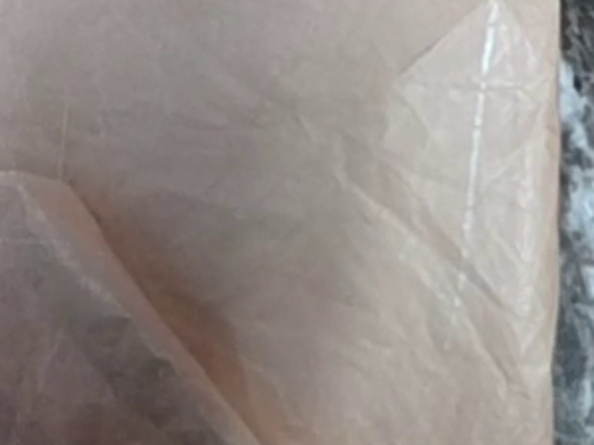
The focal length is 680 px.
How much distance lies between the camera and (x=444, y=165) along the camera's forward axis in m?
0.095

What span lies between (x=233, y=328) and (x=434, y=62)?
48 millimetres

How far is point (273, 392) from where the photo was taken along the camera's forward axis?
3.77 inches

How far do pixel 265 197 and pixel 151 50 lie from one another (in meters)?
0.030

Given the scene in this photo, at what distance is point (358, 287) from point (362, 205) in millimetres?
11

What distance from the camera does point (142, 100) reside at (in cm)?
10.2

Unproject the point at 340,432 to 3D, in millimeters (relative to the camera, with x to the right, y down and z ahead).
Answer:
(6, 30, 94)

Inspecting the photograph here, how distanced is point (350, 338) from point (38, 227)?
0.169 ft

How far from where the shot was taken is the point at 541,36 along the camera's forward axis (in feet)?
0.315

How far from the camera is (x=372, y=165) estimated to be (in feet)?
0.315

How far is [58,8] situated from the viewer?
106 millimetres

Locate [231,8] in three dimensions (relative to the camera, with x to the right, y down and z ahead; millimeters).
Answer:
(-10, -33, 101)

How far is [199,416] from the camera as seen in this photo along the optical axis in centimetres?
9.7

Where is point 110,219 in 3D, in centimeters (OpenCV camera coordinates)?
(-2.9, 0.0, 10.2)

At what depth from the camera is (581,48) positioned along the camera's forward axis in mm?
96

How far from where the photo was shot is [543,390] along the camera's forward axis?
3.65 inches

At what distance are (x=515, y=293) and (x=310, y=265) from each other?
29 mm

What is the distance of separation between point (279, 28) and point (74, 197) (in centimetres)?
4.1
